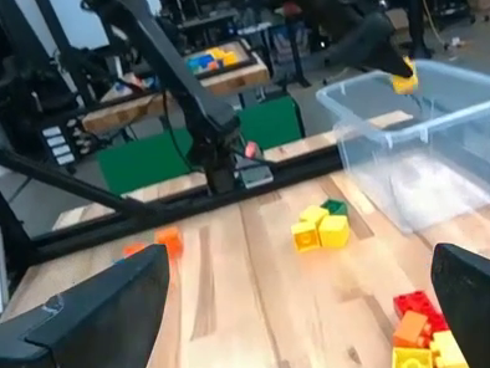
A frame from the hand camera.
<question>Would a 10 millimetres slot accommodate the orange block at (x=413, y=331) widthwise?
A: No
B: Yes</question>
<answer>A</answer>
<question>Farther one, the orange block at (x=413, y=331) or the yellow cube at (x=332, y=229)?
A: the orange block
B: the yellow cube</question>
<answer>B</answer>
